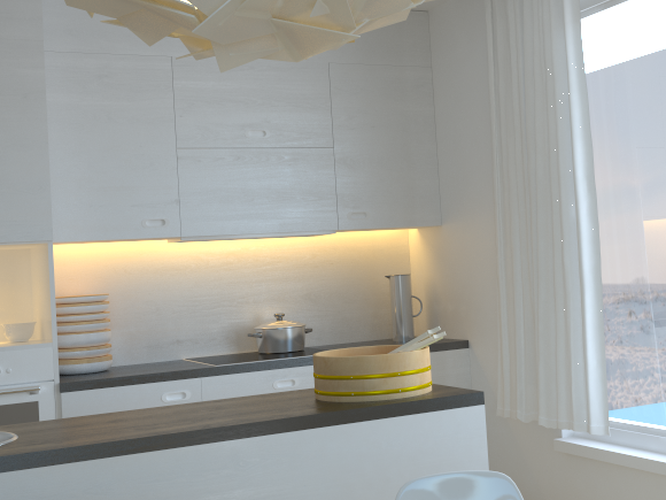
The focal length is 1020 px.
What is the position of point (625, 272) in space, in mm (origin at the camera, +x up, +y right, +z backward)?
(-96, 1218, -4164)

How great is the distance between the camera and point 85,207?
465cm

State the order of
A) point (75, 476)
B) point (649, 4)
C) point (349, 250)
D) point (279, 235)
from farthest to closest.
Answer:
point (349, 250)
point (279, 235)
point (649, 4)
point (75, 476)

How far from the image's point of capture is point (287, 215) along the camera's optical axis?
503 centimetres

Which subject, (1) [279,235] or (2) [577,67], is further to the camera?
(1) [279,235]

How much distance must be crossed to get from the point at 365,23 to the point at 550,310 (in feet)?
11.0

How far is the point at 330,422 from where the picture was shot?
9.56ft

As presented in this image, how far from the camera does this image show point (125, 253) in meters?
5.11

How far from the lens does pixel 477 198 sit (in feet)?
16.5

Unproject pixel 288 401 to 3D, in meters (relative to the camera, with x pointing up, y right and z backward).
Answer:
(-0.47, -0.14, -3.22)

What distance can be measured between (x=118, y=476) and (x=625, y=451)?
7.33ft

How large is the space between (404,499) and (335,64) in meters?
3.34

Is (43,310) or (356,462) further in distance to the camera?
(43,310)

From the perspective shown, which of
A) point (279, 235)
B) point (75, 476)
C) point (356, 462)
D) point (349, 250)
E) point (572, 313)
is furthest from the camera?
point (349, 250)

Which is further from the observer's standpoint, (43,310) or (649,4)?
(43,310)

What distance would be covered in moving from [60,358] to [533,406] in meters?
2.16

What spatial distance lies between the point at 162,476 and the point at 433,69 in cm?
323

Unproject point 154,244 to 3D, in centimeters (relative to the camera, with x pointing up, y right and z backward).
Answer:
(3, -89, -516)

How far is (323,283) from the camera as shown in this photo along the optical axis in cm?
552

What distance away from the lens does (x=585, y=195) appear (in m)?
4.16

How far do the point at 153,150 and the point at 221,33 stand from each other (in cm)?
383

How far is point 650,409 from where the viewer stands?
406 cm

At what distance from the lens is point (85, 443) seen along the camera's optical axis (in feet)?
8.80
